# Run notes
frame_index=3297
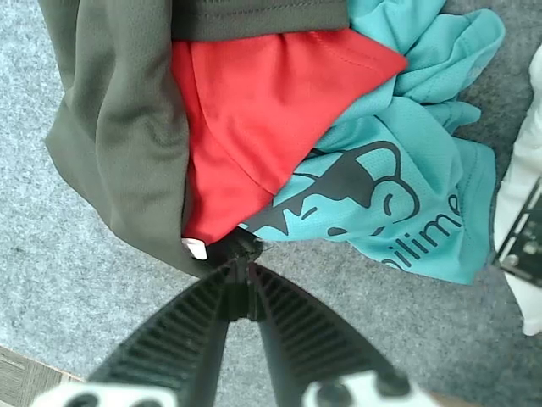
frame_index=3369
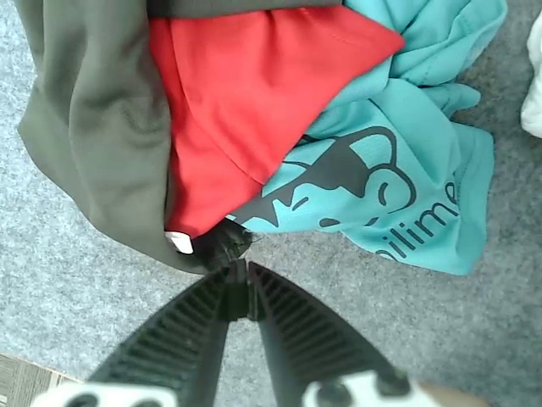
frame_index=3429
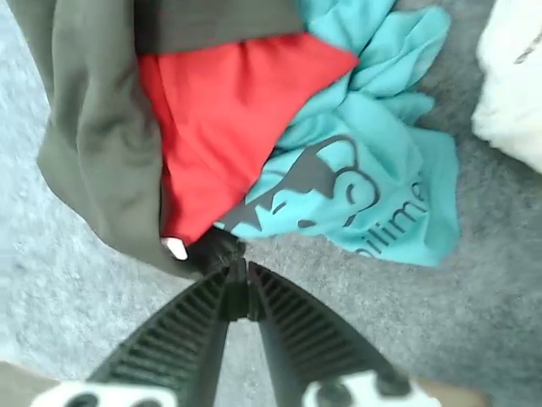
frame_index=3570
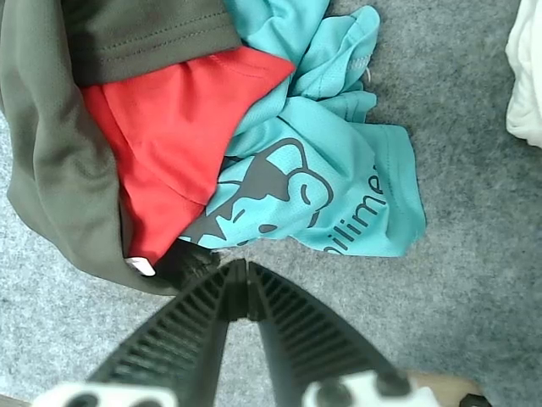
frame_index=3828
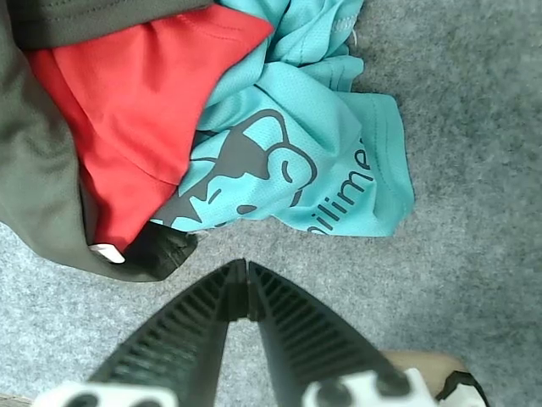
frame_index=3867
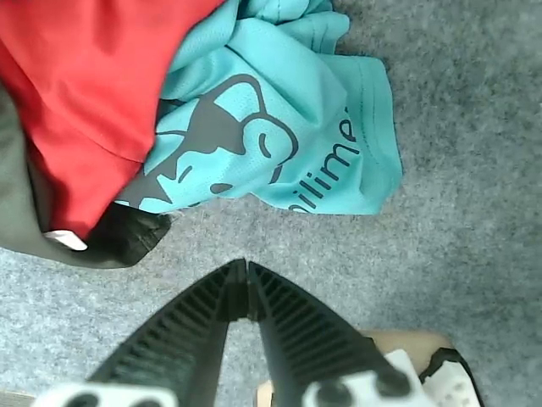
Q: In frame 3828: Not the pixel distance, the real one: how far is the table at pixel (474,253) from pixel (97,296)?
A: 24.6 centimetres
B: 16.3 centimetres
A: A
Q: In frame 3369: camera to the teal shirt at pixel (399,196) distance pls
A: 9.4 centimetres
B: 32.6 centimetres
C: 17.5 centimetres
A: C
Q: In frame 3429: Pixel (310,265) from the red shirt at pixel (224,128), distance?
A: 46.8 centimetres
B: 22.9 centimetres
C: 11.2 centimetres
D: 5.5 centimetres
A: C
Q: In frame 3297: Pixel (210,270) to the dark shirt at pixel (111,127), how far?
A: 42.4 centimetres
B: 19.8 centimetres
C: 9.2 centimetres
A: C
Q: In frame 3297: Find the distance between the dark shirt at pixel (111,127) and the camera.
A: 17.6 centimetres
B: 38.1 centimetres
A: A
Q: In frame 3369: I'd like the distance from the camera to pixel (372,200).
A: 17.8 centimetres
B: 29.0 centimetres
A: A
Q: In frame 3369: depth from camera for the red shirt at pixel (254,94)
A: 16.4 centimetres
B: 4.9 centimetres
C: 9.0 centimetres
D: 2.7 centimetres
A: A
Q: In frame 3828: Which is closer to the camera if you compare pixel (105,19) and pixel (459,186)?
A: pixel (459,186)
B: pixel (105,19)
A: B
